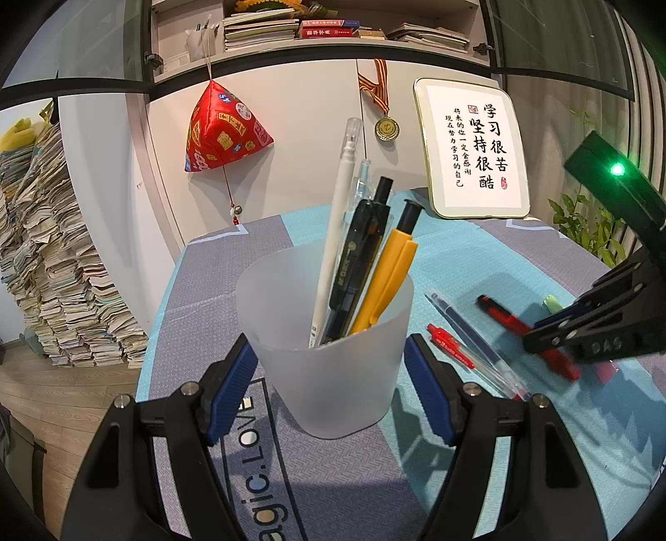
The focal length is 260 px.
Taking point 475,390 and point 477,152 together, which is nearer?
point 475,390

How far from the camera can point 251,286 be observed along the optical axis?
0.370 feet

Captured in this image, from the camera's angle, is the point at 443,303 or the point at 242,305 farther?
the point at 443,303

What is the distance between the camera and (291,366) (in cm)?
8.1

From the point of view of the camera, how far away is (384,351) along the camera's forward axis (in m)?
0.090

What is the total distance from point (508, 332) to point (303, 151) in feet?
1.831

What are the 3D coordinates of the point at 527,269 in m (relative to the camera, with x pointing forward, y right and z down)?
(0.237, 0.225, -0.003)

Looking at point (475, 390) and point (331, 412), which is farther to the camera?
point (331, 412)

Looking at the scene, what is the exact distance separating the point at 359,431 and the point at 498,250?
0.268 metres

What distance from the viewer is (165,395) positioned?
5.97 inches

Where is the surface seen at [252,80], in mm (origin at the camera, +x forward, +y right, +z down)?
(432, -184, -430)

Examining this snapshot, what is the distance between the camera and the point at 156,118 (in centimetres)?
40.6

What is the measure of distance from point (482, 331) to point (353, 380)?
14.6cm

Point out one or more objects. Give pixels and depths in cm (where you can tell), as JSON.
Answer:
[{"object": "yellow pen", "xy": [387, 279], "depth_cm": 9.9}, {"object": "frosted plastic cup", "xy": [333, 383], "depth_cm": 8.7}, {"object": "red fabric ornament", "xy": [221, 129], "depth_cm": 36.3}, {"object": "medal", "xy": [387, 127], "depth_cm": 56.1}, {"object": "plant", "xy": [591, 225]}, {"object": "white pen", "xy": [337, 217], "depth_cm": 9.3}]

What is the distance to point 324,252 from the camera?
0.320 feet

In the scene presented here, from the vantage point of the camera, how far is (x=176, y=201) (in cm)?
53.3

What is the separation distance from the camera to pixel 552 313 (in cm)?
17.4

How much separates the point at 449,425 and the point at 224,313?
0.220 meters
